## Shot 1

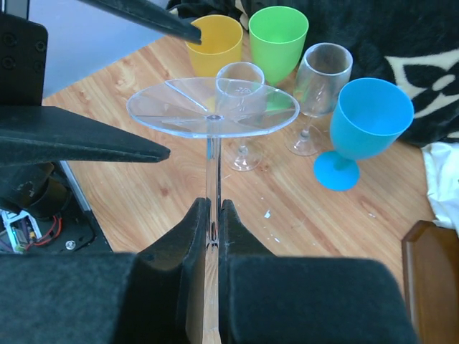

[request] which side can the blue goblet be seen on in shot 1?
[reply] Right.
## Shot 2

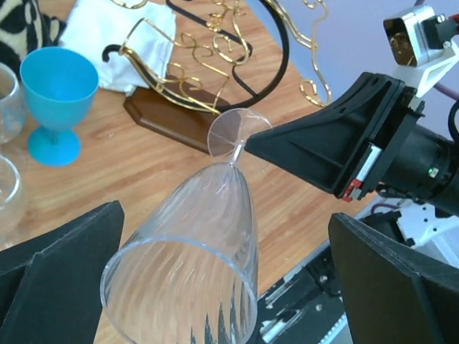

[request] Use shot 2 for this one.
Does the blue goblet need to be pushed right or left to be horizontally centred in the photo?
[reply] Right.
